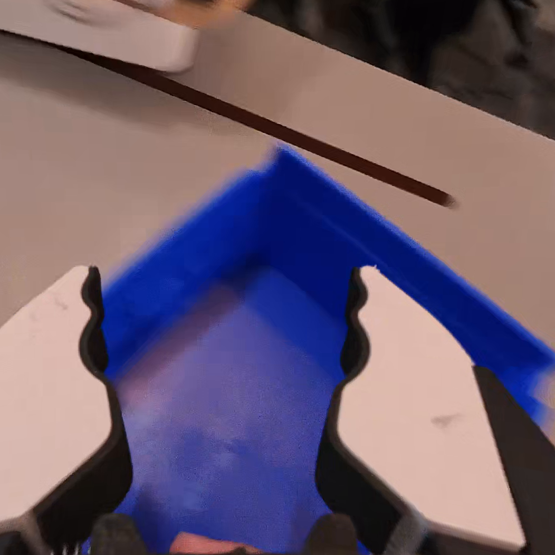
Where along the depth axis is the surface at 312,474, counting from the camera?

Approximately 288 mm

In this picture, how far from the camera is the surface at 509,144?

Approximately 544 mm

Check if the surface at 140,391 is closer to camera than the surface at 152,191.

Yes

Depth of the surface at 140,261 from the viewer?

Approximately 213 mm

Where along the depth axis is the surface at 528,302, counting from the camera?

Approximately 432 mm

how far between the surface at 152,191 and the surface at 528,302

Approximately 361 mm

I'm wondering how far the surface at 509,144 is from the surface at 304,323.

Approximately 370 mm

